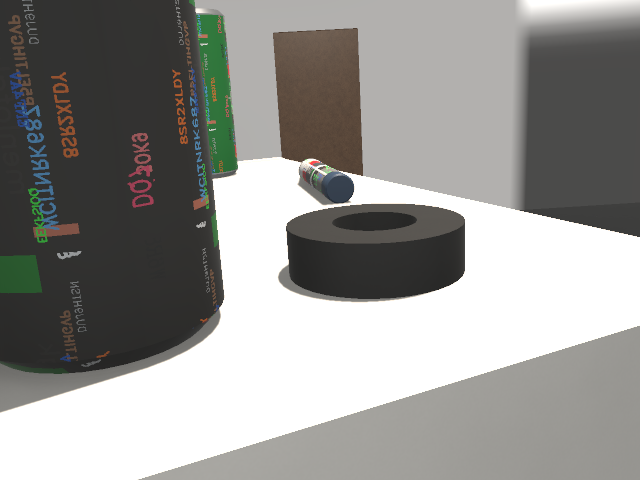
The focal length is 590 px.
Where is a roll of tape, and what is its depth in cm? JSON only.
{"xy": [376, 254], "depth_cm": 19.2}
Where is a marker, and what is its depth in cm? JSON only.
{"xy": [327, 180], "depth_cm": 35.3}
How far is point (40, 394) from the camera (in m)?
0.144
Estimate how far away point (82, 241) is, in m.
0.141
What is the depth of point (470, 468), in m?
0.146
